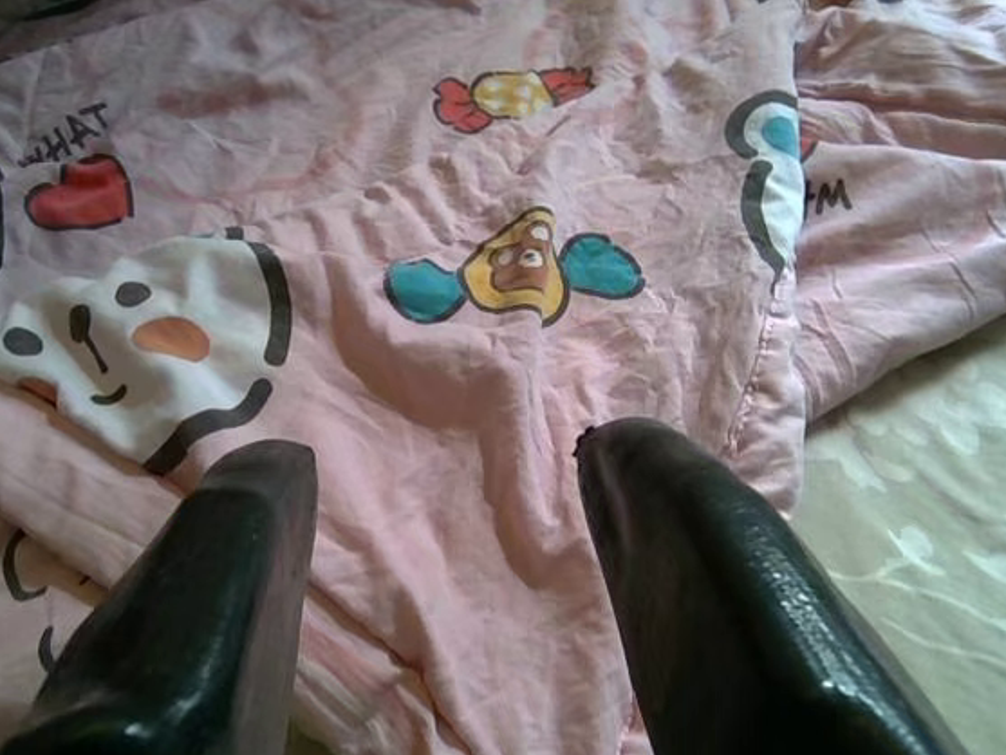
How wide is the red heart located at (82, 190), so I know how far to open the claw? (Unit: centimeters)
For the red heart located at (82, 190), the width is 6.4 centimeters.
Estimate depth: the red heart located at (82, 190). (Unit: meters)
Along the camera's viewing axis, the red heart located at (82, 190) is 0.459 meters out.
